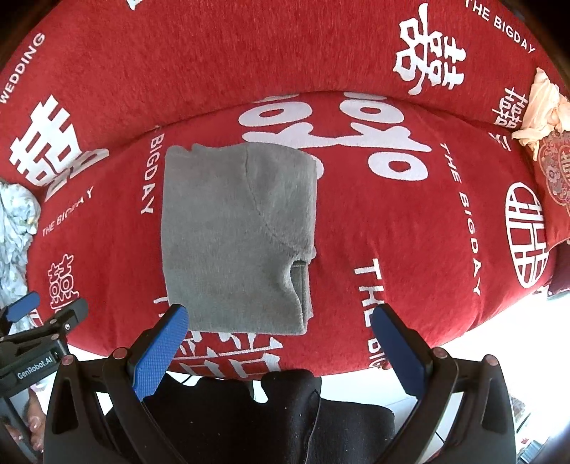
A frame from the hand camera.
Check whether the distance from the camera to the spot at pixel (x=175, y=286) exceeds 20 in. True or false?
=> false
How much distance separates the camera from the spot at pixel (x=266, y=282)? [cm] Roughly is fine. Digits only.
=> 27
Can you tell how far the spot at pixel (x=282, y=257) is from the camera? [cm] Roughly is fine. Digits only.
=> 27
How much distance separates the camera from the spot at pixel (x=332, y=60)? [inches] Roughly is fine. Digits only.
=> 10
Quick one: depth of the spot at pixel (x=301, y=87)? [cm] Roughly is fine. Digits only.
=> 34
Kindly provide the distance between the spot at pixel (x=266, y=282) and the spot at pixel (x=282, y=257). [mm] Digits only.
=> 36
